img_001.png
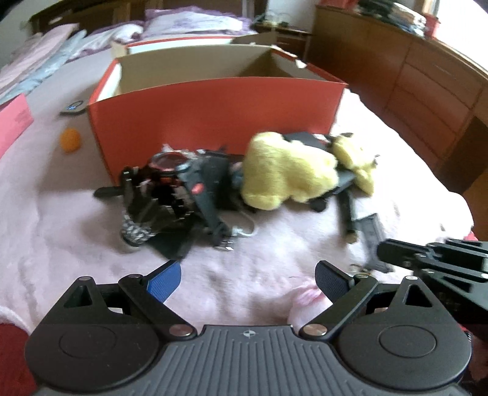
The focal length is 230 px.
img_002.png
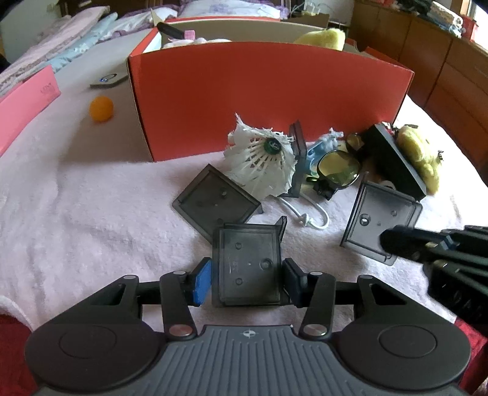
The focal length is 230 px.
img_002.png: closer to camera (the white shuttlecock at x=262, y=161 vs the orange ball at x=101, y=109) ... The white shuttlecock.
